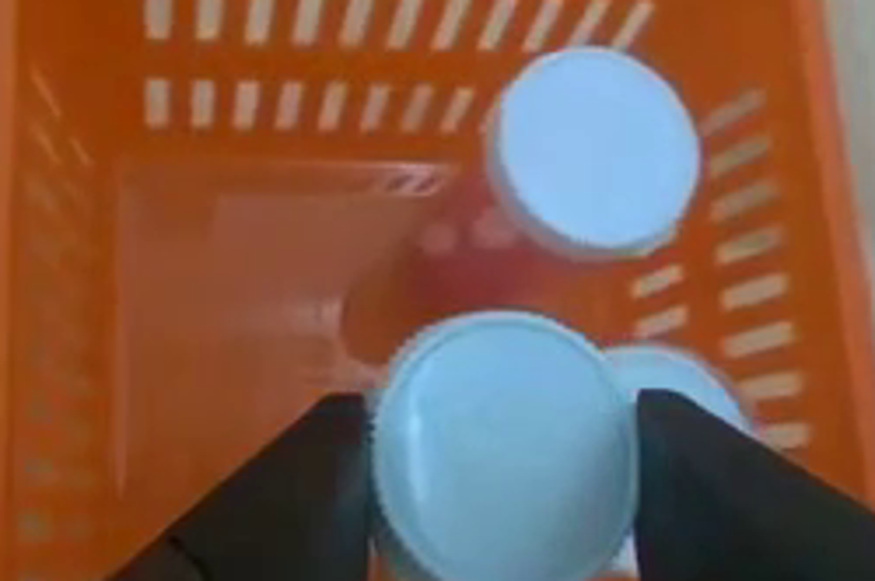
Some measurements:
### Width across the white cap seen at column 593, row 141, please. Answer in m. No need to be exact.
0.03 m

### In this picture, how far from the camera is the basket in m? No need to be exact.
0.17 m

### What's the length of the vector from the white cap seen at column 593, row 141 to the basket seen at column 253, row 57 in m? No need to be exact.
0.06 m

